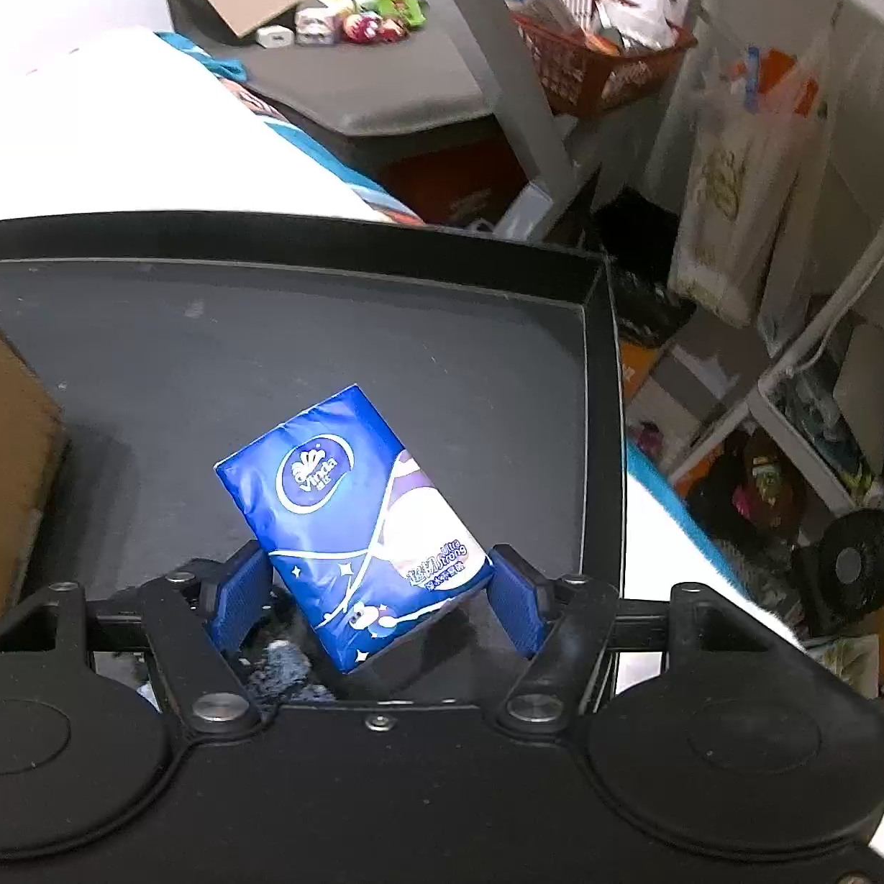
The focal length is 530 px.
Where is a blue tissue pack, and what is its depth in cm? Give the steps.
Location: (359, 534)
Opposite edges: (288, 421), (419, 622)
Apparent size = √((419 − 288)² + (622 − 421)²) = 240 px
Physical size ≈ 6.0 cm
Distance = focal length × physical size / apparent size = 530 × 6.0 / 240 = 13.2 cm
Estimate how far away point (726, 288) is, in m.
0.403
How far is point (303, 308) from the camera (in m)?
0.240
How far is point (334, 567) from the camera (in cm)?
12.2
